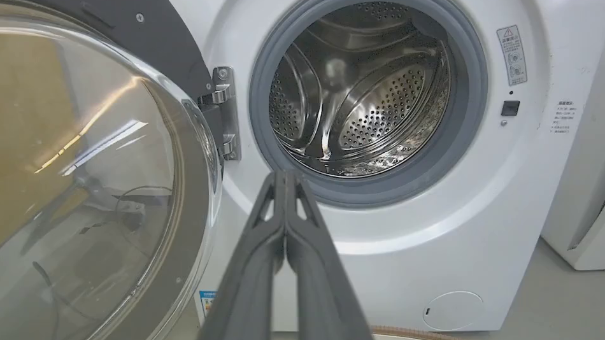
Not the pixel distance, the real one: how far is point (558, 297) from point (346, 226)? Report lengths in centimeters. Tell me briefly. The distance is about 60.0 centimetres.
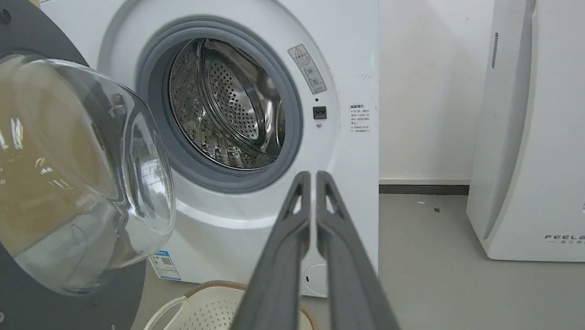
Not the pixel distance, the real one: how far is point (356, 134) from point (353, 45)? Report lengths in centimeters. Tell me briefly. The distance is about 13.6 centimetres.
